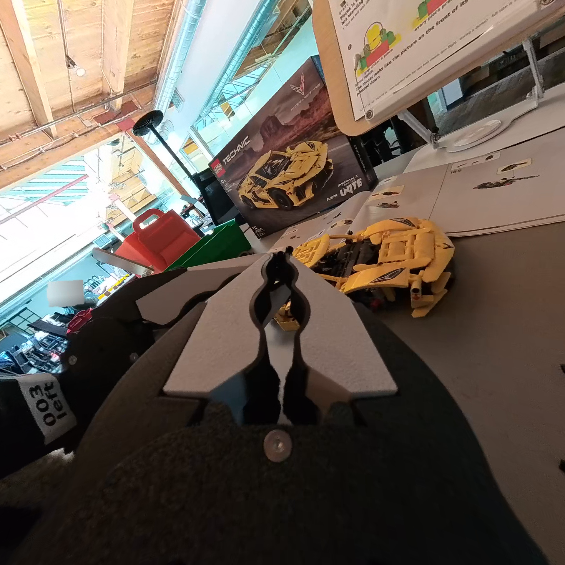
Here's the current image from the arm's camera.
Question: Find the distance between the point at x=23, y=457 and the camera.
Answer: 0.107 m from the camera.

Question: camera to the point at x=496, y=187 longer than camera to the point at x=281, y=241? Reply YES or NO.
Answer: NO

Question: Can you tell me whether the point at x=472, y=220 or the point at x=315, y=53 is closer to the camera?
Answer: The point at x=472, y=220, it seems.

